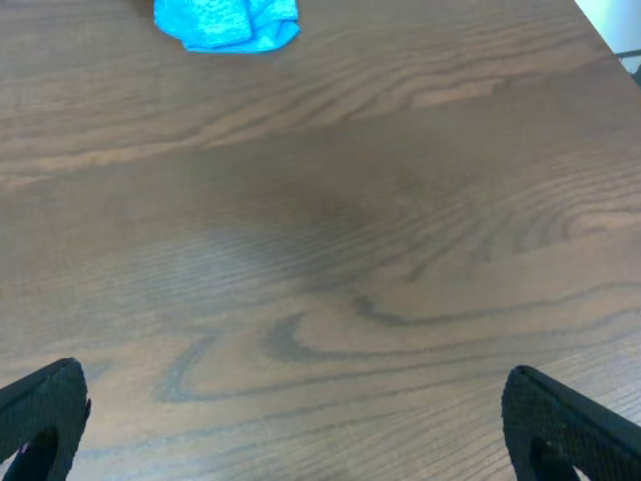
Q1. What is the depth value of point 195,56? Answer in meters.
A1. 0.456 m

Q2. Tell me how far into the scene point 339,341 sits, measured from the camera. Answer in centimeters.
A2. 36.0 cm

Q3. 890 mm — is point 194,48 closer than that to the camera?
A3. Yes

